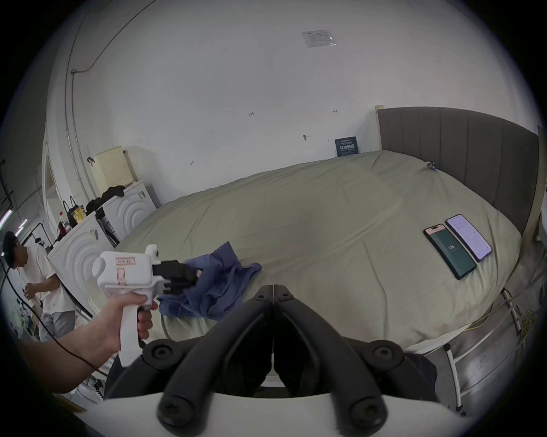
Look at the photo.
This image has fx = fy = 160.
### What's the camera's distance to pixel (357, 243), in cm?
34.7 cm.

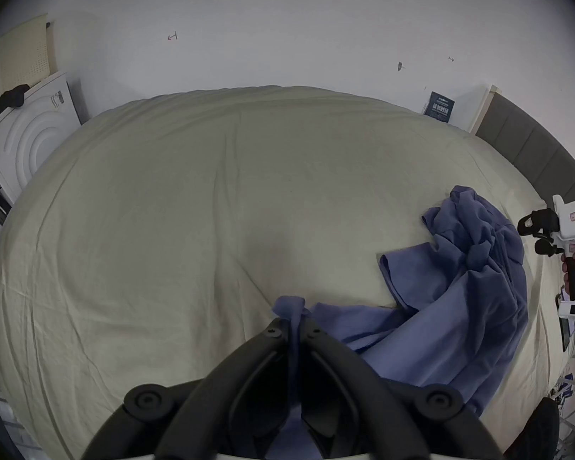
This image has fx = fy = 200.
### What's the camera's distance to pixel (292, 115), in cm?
43.7 cm.

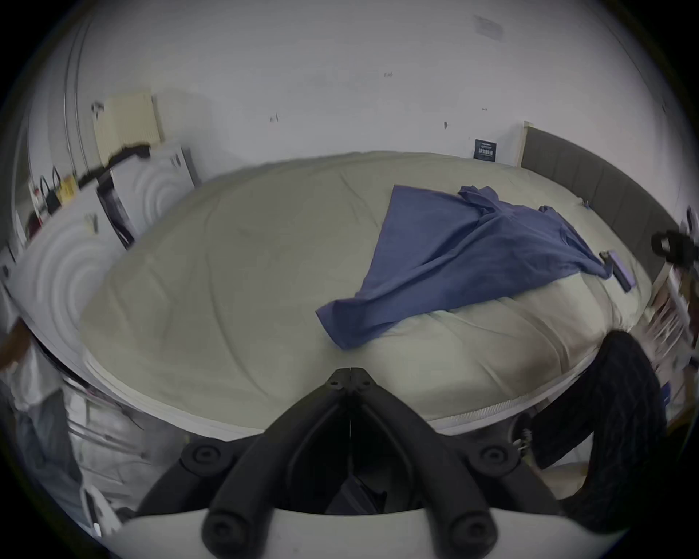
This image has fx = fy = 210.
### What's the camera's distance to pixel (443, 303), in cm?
24.4 cm.

